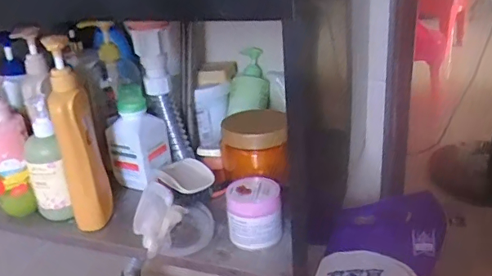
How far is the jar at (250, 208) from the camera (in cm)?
63.8
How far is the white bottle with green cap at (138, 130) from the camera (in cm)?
79.0
